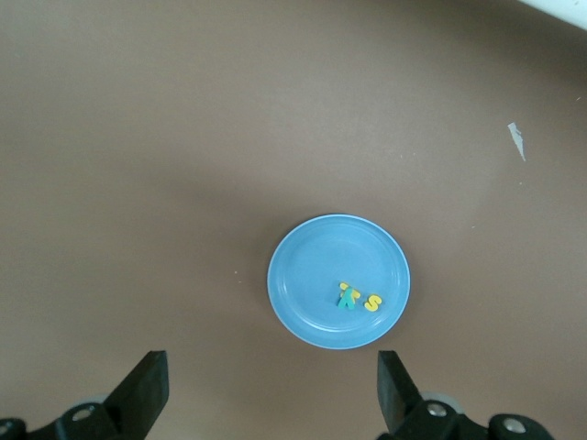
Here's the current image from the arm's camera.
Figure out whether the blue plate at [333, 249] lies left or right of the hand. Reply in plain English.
The blue plate at [333, 249] is positioned to the gripper's right.

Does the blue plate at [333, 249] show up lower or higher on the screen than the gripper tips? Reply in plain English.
In the shot, the blue plate at [333, 249] appears higher than the gripper tips.

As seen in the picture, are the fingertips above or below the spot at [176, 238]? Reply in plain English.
The fingertips appear below the spot at [176, 238] in the picture.

